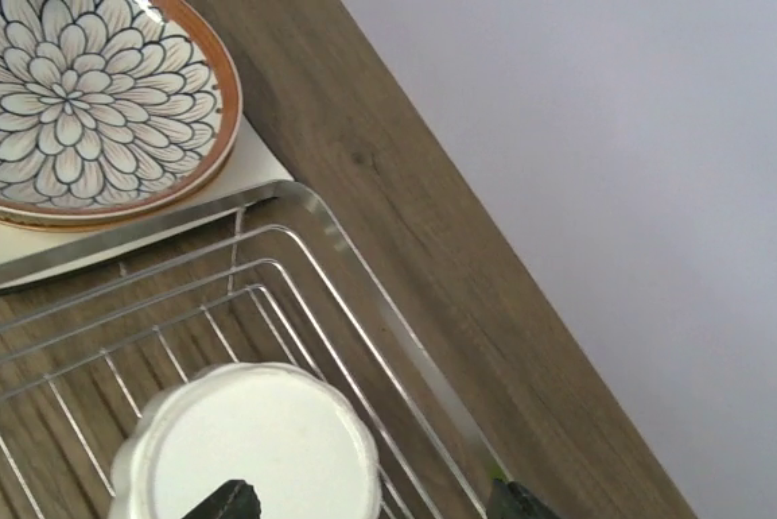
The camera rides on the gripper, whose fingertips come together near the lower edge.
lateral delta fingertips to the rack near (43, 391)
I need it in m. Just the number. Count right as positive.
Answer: -0.182
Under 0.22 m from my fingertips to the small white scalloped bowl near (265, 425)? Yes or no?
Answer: Yes.
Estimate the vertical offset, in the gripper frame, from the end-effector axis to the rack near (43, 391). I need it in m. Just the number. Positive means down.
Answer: 0.085
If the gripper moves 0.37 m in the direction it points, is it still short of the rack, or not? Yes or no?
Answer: No.
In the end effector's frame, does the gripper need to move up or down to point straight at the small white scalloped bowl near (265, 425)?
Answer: down
